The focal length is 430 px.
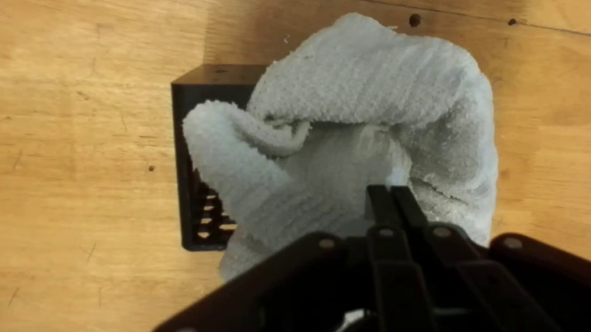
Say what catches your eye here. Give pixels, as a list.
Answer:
- box (188, 165)

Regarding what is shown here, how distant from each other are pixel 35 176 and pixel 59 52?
92 millimetres

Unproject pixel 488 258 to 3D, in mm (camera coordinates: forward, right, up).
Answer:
(117, 53, -26)

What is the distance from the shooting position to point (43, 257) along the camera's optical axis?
13.17 inches

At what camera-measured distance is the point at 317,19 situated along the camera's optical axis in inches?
12.00

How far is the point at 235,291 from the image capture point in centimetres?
10.1

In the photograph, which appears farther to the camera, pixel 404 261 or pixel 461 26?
pixel 461 26

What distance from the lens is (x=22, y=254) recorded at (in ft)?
1.091

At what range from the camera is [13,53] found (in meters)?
0.292

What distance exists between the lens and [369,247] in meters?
0.118

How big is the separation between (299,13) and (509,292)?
0.255 metres

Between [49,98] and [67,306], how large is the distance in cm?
16.4

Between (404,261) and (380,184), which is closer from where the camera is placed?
(404,261)

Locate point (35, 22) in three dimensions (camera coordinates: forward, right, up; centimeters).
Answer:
(28.8, -17.1, 9.5)

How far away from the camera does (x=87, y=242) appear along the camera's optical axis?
335 millimetres

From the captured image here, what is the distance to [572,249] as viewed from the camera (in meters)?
0.383

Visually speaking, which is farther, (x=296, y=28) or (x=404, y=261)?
(x=296, y=28)

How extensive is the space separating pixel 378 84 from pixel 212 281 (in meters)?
0.253
